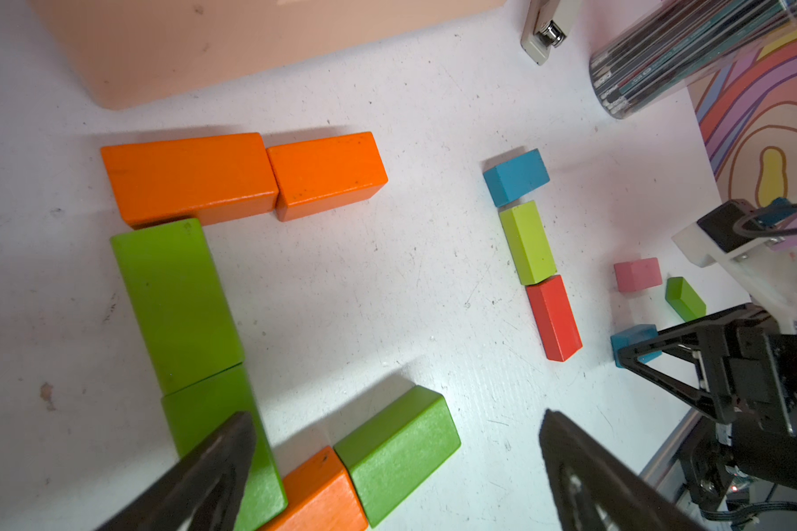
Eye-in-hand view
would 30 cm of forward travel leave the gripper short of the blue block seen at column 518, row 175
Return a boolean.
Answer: false
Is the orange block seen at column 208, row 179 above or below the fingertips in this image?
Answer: above
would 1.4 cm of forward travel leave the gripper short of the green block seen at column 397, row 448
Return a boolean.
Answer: true
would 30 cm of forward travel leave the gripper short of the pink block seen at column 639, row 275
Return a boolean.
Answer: false
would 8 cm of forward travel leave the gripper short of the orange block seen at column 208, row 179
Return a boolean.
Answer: false
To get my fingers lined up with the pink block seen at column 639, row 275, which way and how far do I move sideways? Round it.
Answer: 0.25 m to the right
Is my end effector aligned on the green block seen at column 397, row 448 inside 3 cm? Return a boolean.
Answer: false
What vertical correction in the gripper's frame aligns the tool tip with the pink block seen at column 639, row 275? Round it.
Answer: 0.06 m down
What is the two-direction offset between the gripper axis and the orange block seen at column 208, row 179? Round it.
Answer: 0.08 m to the left, 0.06 m up
